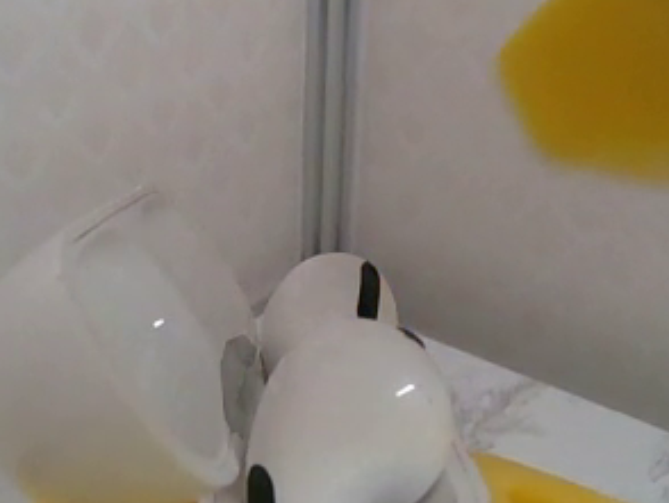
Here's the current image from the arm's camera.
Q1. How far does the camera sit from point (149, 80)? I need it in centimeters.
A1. 63.1

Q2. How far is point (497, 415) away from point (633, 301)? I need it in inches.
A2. 5.9

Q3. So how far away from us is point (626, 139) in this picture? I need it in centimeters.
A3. 10.0

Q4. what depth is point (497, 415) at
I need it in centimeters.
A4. 65.7

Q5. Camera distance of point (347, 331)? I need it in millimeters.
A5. 68

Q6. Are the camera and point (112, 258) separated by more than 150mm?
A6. No.

